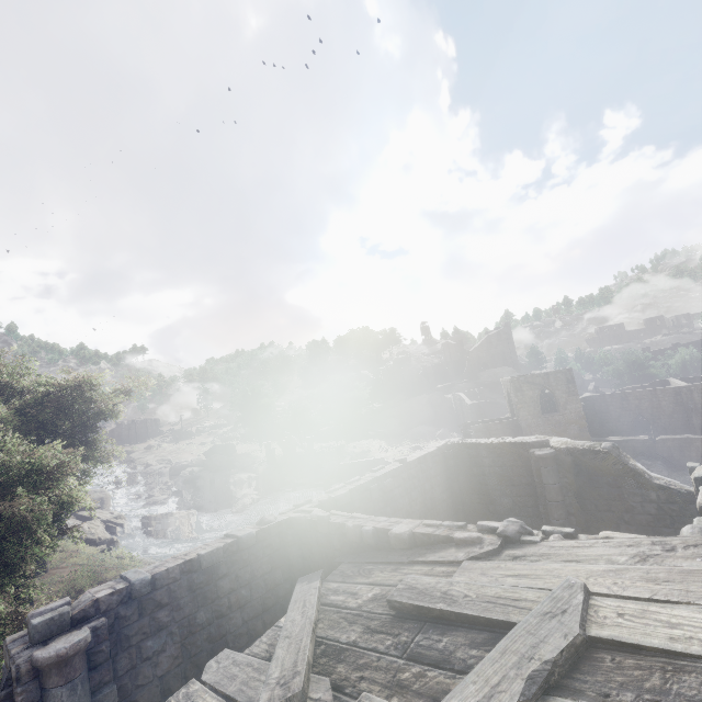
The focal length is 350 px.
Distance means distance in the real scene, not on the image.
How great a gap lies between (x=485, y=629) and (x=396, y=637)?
1353 mm

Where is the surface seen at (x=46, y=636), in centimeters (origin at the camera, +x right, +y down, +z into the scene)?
(-541, 508, 624)

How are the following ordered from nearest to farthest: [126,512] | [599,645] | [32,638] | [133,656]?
[599,645], [32,638], [133,656], [126,512]

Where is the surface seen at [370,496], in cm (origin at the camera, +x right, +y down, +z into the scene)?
(70, 533, 1288)

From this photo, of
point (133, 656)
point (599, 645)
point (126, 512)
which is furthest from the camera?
point (126, 512)

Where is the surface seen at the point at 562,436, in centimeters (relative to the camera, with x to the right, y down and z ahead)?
(2143, 863, 3562)

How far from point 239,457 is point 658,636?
63.8 metres

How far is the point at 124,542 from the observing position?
35375 mm

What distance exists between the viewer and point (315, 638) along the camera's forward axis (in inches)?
236

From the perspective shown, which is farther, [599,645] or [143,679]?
[143,679]

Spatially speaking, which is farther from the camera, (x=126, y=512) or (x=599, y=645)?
(x=126, y=512)

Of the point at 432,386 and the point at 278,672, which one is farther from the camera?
the point at 432,386

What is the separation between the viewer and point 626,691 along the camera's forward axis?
125 inches

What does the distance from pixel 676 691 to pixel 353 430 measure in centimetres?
6851

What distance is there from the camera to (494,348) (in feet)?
260

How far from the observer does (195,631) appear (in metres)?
7.96

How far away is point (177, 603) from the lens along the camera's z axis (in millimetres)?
7824

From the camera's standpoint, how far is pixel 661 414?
41.0m

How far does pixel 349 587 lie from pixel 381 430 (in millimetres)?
63095

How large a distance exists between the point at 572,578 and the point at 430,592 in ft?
6.78

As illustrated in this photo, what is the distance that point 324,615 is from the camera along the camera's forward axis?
6.59m

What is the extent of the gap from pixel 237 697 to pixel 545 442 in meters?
13.5

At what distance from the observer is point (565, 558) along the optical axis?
528 cm
